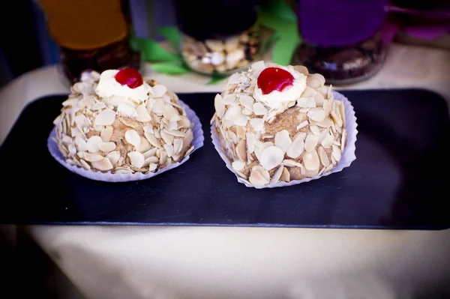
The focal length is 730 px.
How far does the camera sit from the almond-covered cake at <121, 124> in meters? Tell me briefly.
It's 0.366 meters away.
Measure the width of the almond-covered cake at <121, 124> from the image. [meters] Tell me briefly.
That'd be about 0.068 meters.
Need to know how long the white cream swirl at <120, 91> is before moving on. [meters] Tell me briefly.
I'd guess 0.026 meters.
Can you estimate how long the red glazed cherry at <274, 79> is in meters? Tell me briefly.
Around 0.017 meters long.
